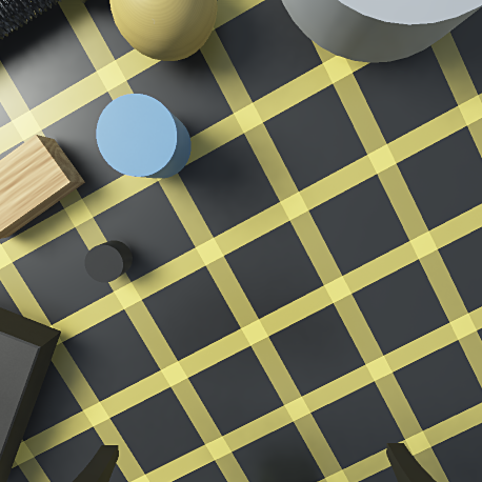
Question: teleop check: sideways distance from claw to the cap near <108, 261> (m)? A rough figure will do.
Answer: Should be 0.07 m to the left.

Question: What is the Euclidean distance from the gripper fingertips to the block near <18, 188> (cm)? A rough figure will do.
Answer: 15 cm.

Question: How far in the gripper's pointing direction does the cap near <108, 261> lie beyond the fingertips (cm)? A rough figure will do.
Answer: Roughly 4 cm ahead of the tips.

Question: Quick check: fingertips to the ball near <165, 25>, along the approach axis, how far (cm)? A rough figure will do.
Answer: Around 2 cm to go.

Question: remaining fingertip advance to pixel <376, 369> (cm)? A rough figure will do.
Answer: Around 5 cm forward.

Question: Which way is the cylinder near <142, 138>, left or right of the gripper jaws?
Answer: left

